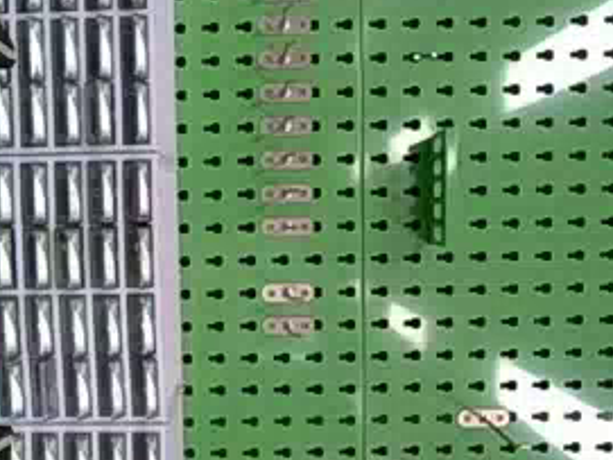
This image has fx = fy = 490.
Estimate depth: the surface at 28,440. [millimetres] 547 millimetres
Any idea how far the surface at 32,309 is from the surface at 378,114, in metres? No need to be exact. 0.55 metres
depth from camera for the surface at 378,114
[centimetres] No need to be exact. 75 centimetres
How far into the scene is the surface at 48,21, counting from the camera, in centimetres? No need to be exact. 55 centimetres
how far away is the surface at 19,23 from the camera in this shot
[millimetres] 551 millimetres
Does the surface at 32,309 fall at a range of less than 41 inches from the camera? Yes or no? yes
